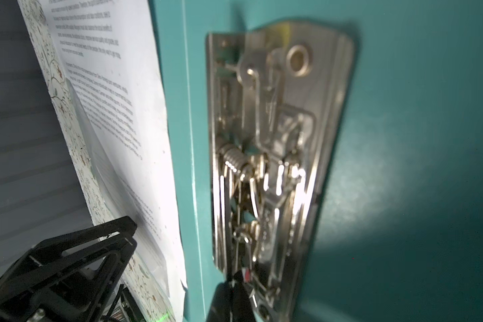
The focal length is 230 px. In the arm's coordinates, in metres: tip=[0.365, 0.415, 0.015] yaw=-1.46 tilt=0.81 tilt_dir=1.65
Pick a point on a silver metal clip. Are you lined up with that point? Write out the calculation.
Silver metal clip: pixel (267, 224)
Spot straight below the gripper: (244, 283)
Gap right in the picture ≈ 0.013 m
Gap up in the picture ≈ 0.041 m
Picture right, in the arm's axes = (cos(yaw), sin(yaw)) = (cos(-1.46), sin(-1.46)) = (0.111, -0.994)
Picture up, in the arm's axes = (-sin(yaw), cos(yaw)) = (0.994, 0.111)
Move = gap right × picture right + gap up × picture up = 0.013 × (0.111, -0.994) + 0.041 × (0.994, 0.111) = (0.042, -0.008) m
Target = tip + move = (0.365, 0.415) + (0.042, -0.008) = (0.407, 0.407) m
Length of the move = √(0.042² + (-0.008)²) = 0.043 m
Lined up (within 0.02 m)? 0.043 ≥ 0.02, so no
